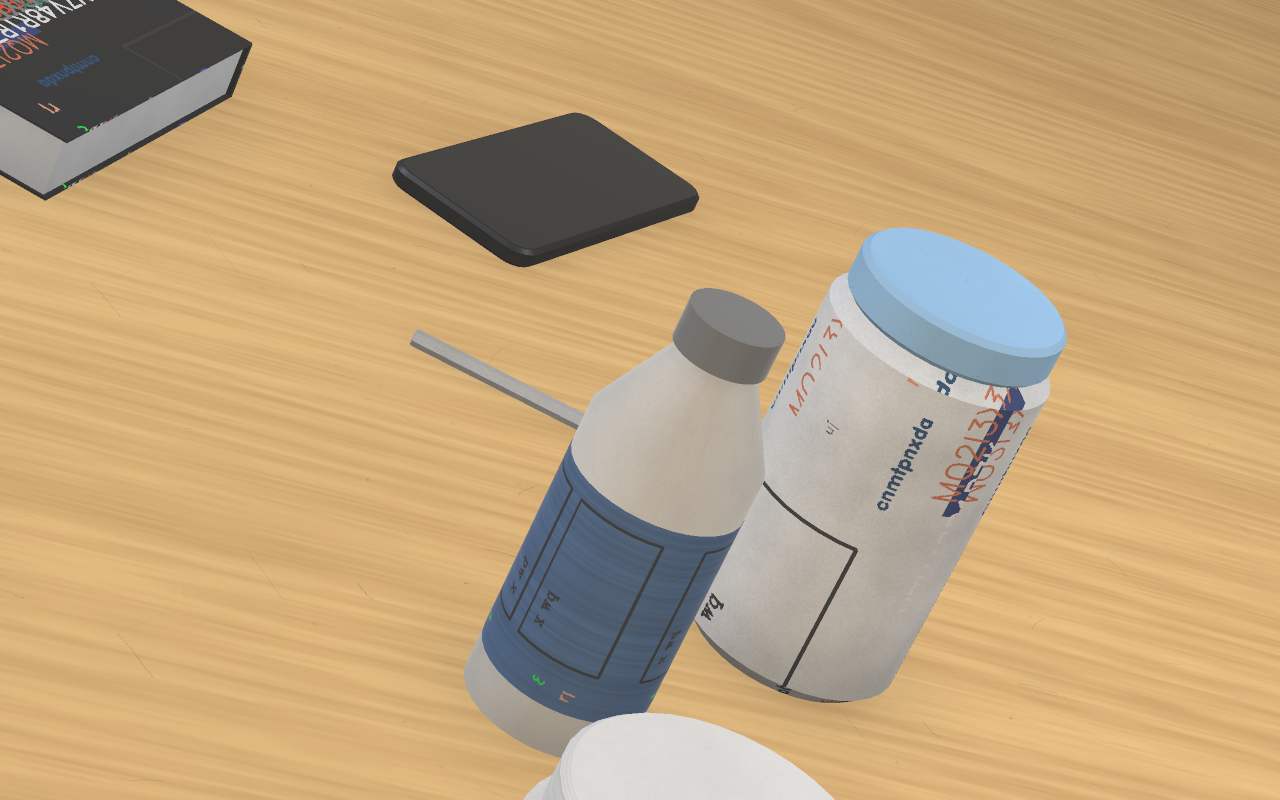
the bottle located at [630, 531] distance from the jar located at [880, 463] ... 0.110 m
nearer of the spot at pixel [885, 362] and the phone located at [545, 188] ... the spot at pixel [885, 362]
farther one between the spot at pixel [541, 512] and the spot at pixel [1149, 603] ... the spot at pixel [1149, 603]
the spot at pixel [209, 106] distance to camera ... 1.279 m
the jar located at [880, 463] camera depth ... 1.040 m
measured depth of the bottle located at [630, 531] ... 0.965 m
